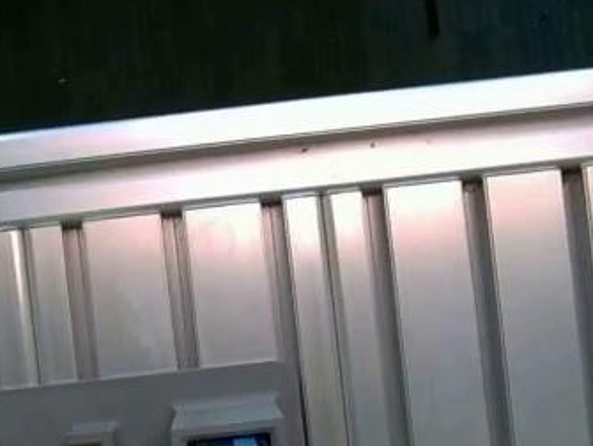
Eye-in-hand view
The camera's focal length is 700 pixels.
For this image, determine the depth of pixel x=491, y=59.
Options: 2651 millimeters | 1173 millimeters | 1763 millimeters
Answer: 1173 millimeters
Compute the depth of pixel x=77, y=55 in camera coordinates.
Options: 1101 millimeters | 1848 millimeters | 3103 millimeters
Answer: 1101 millimeters
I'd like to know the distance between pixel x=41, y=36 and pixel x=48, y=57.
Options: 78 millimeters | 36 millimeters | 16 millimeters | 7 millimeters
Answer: 36 millimeters
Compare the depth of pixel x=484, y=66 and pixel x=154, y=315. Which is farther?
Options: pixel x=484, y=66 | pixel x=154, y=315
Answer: pixel x=484, y=66
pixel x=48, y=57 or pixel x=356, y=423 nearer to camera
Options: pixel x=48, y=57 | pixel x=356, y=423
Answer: pixel x=356, y=423
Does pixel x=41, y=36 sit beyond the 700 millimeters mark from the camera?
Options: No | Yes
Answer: Yes
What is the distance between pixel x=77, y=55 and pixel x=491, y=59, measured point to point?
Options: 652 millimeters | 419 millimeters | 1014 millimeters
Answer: 652 millimeters
